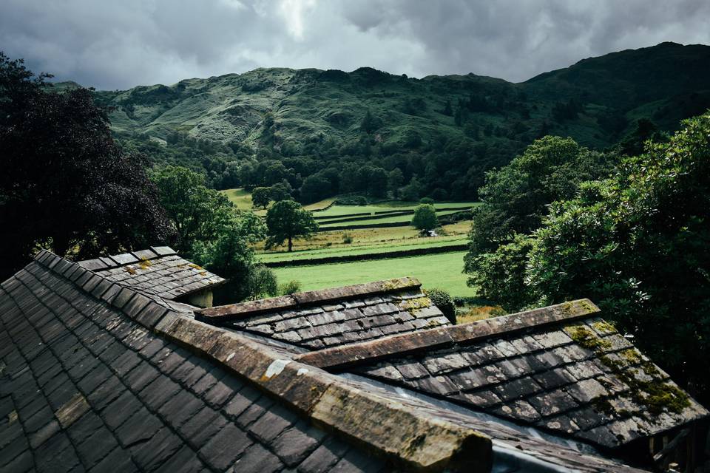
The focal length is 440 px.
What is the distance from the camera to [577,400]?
4379 millimetres

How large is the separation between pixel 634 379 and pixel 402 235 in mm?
61208

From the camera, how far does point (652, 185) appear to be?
1095 cm

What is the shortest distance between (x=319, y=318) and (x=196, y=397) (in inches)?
143

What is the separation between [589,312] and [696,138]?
27.0ft

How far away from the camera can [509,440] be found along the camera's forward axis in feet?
9.27

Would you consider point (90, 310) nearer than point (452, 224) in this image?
Yes

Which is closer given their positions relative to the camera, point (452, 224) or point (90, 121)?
point (90, 121)

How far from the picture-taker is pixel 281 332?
6488 mm

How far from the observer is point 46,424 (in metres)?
3.85

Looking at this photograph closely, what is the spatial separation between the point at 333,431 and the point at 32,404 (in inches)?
143

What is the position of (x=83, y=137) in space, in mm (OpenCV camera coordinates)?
(-14575, -5309, 23688)

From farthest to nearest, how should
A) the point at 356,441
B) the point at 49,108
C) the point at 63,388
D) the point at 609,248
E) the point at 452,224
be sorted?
the point at 452,224 > the point at 49,108 > the point at 609,248 > the point at 63,388 > the point at 356,441

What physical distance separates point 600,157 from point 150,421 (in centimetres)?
5977

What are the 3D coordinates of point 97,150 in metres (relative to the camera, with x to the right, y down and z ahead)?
(-14.26, -4.77, 24.38)

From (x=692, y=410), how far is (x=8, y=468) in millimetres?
6333

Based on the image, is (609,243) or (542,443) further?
(609,243)

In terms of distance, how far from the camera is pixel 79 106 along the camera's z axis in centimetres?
2477

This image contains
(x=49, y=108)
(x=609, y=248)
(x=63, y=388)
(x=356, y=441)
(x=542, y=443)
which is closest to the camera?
(x=356, y=441)

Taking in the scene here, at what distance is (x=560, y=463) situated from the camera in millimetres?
2471

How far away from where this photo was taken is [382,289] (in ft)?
25.2

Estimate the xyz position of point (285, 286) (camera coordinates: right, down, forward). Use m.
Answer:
(-5.76, 4.11, 36.28)

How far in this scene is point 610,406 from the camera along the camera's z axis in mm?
4395
